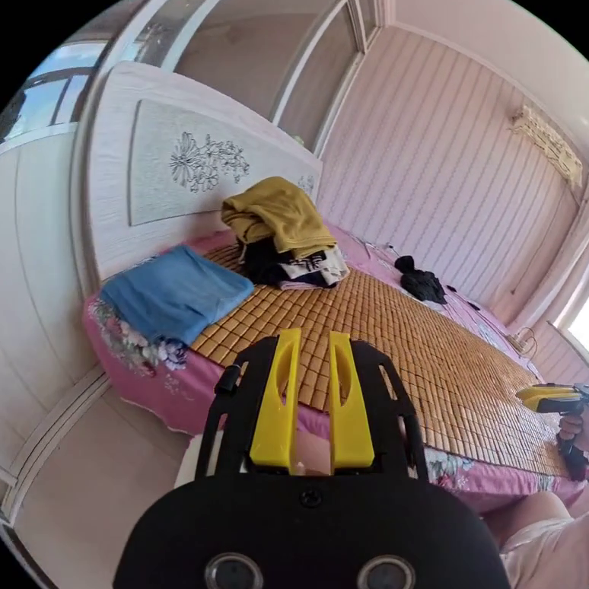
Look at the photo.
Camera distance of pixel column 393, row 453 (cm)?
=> 5.1 cm.
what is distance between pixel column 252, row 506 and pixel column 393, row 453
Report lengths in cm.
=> Roughly 4.6 cm in a straight line.
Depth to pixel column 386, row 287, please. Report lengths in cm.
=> The camera is 96.5 cm from pixel column 386, row 287.
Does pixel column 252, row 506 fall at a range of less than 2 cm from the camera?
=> no
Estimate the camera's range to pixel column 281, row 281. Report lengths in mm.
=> 601 mm from the camera.
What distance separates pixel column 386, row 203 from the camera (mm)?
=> I'd say 1826 mm.
